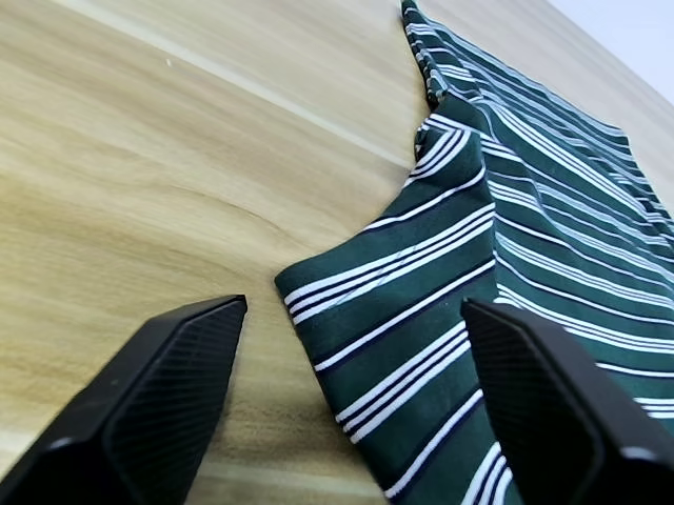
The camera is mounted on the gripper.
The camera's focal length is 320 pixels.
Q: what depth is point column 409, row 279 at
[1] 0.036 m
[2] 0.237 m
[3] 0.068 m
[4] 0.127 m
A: [4]
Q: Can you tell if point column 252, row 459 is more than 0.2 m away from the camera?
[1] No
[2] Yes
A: [1]
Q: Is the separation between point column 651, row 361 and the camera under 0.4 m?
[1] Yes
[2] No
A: [1]
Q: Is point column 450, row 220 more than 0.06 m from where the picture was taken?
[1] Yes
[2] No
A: [1]
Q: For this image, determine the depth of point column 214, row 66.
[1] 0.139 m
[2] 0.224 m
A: [1]
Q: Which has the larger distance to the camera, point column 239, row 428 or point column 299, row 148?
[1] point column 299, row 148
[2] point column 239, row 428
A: [1]
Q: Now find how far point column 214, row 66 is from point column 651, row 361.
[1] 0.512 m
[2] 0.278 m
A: [2]
